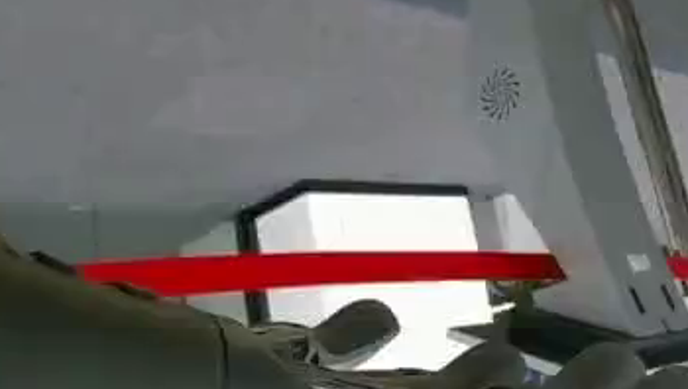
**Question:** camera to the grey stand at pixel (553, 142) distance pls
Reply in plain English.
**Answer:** The camera is 141 cm from the grey stand at pixel (553, 142).

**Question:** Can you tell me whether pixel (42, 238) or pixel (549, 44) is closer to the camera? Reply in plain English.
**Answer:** Pixel (549, 44), it seems.

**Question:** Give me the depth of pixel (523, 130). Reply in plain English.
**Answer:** About 146 cm from the camera.

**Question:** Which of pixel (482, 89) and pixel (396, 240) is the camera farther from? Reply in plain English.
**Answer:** I think pixel (396, 240).

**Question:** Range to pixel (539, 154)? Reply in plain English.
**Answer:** Depth: 143 cm.

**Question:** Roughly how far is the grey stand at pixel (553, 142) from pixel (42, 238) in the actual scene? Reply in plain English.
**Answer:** 265 cm

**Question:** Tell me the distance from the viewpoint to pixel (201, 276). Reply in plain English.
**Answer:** About 108 cm from the camera.

